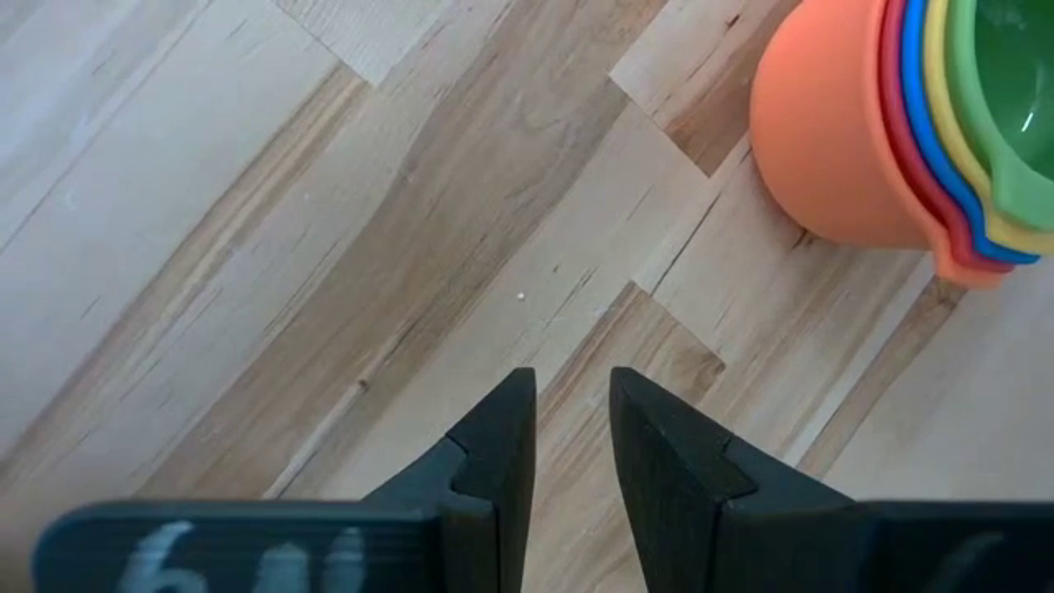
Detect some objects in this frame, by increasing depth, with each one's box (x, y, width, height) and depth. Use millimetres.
1. green plastic cup: [945, 0, 109, 231]; 108 mm
2. yellow plastic cup: [924, 0, 130, 254]; 113 mm
3. orange plastic cup: [751, 0, 252, 288]; 132 mm

